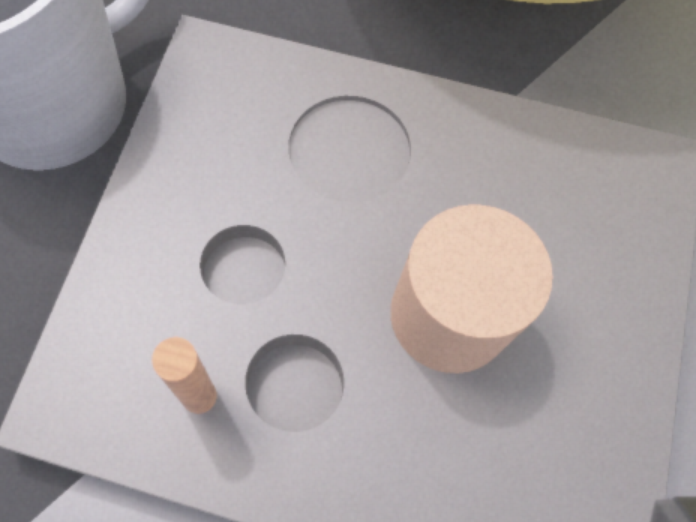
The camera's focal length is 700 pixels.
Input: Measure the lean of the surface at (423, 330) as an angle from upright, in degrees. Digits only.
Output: 0
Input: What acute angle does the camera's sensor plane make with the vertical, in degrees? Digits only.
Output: 67
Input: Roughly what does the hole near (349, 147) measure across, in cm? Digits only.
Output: 5
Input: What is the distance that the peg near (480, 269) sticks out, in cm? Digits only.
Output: 4
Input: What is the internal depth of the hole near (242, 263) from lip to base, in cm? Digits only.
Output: 1
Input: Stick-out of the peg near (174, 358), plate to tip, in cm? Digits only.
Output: 5
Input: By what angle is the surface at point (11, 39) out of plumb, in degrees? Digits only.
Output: 2
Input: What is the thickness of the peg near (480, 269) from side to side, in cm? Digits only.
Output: 4
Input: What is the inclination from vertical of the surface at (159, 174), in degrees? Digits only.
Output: 90
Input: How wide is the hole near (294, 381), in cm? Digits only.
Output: 3
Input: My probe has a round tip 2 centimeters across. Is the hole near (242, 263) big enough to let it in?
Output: Yes
